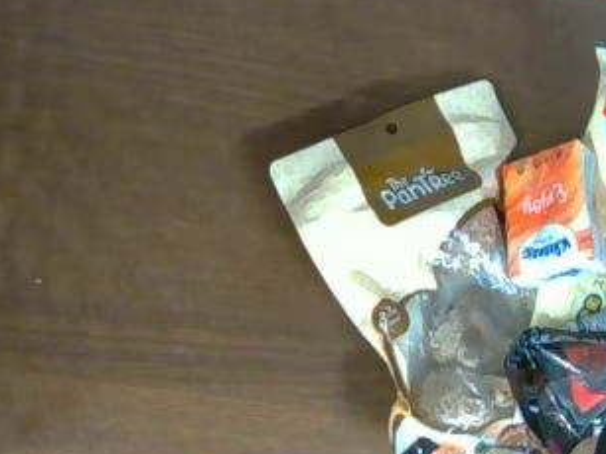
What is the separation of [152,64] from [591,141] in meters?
0.272

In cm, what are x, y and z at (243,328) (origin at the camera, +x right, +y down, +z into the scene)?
(-3.7, 6.3, 39.2)

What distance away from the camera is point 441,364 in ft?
1.203

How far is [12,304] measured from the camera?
38.3 cm

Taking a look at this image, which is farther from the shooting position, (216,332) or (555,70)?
(555,70)

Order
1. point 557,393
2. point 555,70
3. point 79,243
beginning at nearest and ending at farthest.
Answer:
point 557,393 → point 79,243 → point 555,70

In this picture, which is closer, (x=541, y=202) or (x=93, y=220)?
(x=541, y=202)

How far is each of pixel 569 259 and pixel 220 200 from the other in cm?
20.5

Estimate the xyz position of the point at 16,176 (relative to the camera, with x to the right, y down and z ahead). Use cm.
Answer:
(-17.8, -3.1, 39.2)

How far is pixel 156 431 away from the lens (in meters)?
0.381

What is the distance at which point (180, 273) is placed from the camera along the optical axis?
15.48 inches

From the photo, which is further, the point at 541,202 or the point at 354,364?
the point at 354,364

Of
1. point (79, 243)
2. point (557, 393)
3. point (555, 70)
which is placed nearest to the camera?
point (557, 393)

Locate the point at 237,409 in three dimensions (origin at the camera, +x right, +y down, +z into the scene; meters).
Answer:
(-0.040, 0.111, 0.386)

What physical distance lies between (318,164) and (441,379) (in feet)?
0.464

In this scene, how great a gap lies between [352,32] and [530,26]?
118mm

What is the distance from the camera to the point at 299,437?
15.25 inches

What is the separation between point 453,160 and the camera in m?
0.385

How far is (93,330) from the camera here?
1.264 feet

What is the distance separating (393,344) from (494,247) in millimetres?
81

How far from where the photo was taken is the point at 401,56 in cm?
42.0

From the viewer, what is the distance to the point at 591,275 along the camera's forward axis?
382 mm

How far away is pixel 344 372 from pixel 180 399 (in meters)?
0.101
